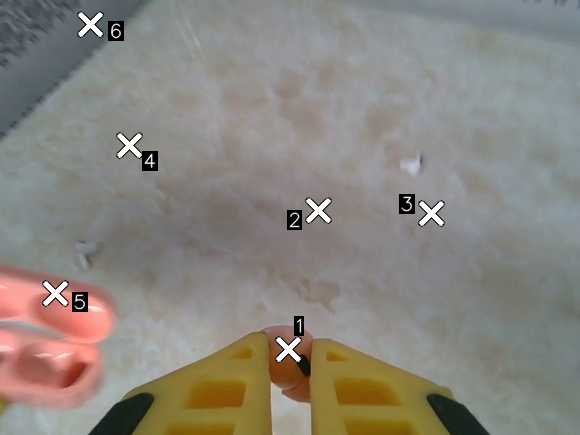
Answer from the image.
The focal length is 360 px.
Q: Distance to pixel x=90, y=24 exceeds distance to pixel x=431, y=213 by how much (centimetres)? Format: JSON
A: {"result_cm": 26.6}
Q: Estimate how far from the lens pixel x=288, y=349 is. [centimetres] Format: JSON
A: {"result_cm": 8.5}
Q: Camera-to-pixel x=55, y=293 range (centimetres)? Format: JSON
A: {"result_cm": 13.0}
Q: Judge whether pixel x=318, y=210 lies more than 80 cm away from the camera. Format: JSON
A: {"result": false}
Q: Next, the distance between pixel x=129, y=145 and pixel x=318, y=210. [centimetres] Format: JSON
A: {"result_cm": 27.1}
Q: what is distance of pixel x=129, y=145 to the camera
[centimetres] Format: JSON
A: {"result_cm": 46.8}
